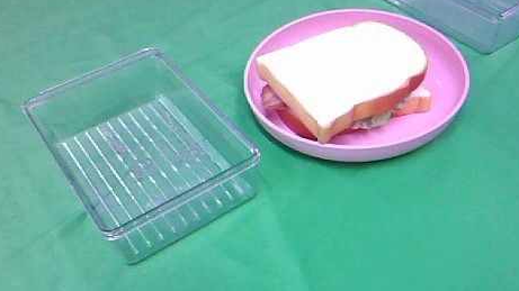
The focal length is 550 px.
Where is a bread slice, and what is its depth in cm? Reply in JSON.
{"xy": [346, 75], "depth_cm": 49.7}
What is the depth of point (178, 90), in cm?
52.3
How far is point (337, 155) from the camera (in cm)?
47.4
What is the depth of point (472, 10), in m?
0.567
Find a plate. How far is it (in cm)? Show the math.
Pixel: (403, 133)
Edges: (244, 85), (468, 85)
Span in pixels = 468 - 244 = 224 px
Physical span ≈ 20.6 cm
Depth = focal length * physical span / span in pixels = 550 * 20.6 / 224 = 50.6 cm
